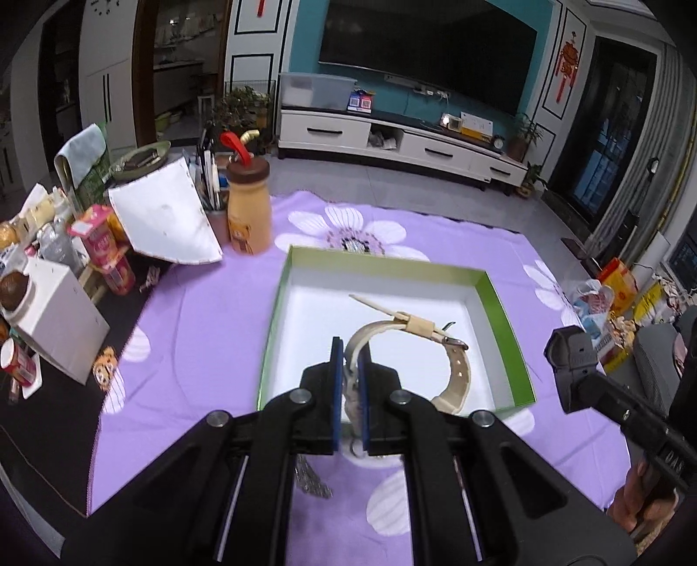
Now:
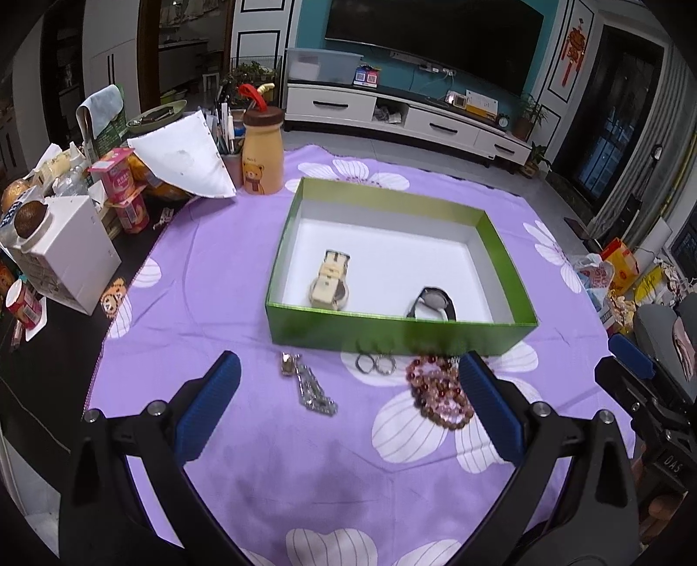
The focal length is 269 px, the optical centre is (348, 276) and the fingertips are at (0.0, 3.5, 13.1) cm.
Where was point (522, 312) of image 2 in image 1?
[521, 391]
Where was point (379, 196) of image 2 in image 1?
[374, 264]
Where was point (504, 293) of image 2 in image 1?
[503, 365]
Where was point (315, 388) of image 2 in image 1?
[310, 475]
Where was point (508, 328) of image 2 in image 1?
[505, 412]
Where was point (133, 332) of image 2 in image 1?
[129, 409]
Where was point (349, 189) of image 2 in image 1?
[342, 257]
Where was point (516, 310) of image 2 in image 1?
[516, 388]
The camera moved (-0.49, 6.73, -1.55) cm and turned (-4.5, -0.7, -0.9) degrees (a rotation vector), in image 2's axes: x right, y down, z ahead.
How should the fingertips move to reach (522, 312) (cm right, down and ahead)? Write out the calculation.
Same point in image 1: (521, 391)
Lens distortion: too large to triangulate
Depth by eye ≈ 25.9 cm
Right of the camera ≈ 20.1 cm
Down from the camera ≈ 4.2 cm
From the fingertips = (right, down, depth) - fingertips = (20.1, 4.2, 25.9) - (0.0, 3.5, 13.1) = (20.1, 0.7, 12.8) cm
If I closed now, would that point be between the fingertips? no
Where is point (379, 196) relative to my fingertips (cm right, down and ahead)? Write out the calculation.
Same point in image 1: (374, 264)
Lens distortion: too large to triangulate
Depth by eye ≈ 35.4 cm
Right of the camera ≈ 4.2 cm
Down from the camera ≈ -10.9 cm
From the fingertips = (right, down, depth) - fingertips = (4.2, -10.9, 35.4) - (0.0, 3.5, 13.1) = (4.2, -14.4, 22.3) cm
If I closed now, would that point be between the fingertips? no
